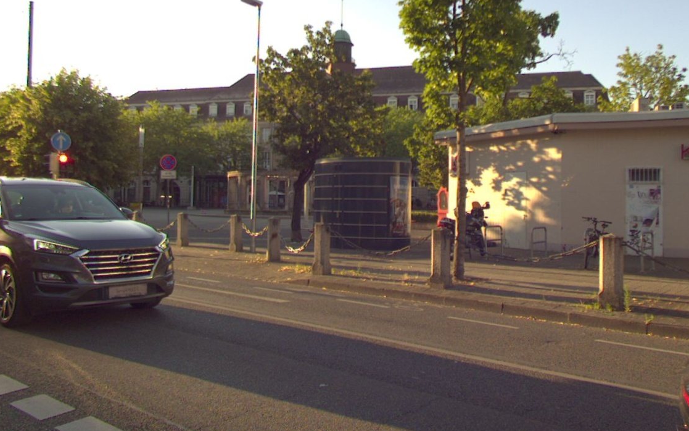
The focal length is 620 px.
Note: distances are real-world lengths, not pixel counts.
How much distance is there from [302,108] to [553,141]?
822 cm

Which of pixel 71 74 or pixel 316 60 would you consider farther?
pixel 71 74

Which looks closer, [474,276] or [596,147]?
[474,276]

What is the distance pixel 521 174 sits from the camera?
64.6ft

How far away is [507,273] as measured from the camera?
1302cm

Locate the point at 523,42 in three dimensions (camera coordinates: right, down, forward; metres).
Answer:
(3.45, -3.22, 11.72)

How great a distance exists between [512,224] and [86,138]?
71.0 ft

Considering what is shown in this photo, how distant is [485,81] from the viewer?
11.2 metres

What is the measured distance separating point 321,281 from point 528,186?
10.0m

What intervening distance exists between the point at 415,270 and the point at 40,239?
8554 millimetres

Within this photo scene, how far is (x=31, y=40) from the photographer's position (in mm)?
29719

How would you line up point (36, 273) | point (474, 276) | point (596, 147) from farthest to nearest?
point (596, 147) → point (474, 276) → point (36, 273)

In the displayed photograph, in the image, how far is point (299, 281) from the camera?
1197 centimetres

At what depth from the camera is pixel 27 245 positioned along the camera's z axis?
6.55 metres

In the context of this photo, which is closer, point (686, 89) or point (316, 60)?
point (316, 60)

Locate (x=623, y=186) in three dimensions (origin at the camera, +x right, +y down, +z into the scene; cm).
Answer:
(799, -81, 1772)

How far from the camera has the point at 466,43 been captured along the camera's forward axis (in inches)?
415

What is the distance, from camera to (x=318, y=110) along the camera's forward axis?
21.4 m

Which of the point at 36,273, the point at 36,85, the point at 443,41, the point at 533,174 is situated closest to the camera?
the point at 36,273

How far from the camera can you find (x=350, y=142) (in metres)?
24.2

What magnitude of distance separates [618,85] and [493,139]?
16402mm

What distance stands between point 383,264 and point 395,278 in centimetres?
269

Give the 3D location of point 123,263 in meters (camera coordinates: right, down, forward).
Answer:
(-2.53, 0.53, 7.08)
